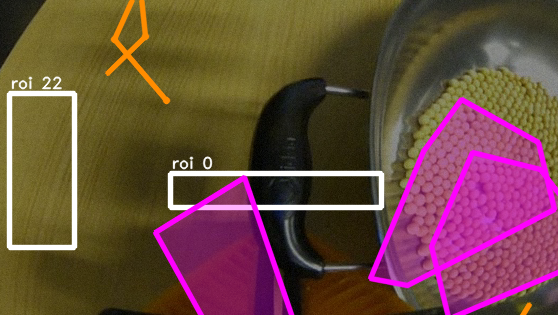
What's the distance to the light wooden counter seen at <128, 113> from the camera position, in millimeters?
188
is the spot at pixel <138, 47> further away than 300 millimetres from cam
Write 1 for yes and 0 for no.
0
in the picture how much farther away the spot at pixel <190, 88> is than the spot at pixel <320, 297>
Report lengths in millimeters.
93
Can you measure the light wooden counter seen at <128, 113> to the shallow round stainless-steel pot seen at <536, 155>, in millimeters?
271
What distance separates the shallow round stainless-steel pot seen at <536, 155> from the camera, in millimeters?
197
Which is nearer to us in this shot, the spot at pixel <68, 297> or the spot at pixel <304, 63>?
spot at pixel <68, 297>
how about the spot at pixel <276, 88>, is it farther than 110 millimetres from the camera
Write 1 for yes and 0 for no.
1
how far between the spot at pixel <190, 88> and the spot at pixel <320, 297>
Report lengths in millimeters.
150
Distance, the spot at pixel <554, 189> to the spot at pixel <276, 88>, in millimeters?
213
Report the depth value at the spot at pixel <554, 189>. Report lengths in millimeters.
188
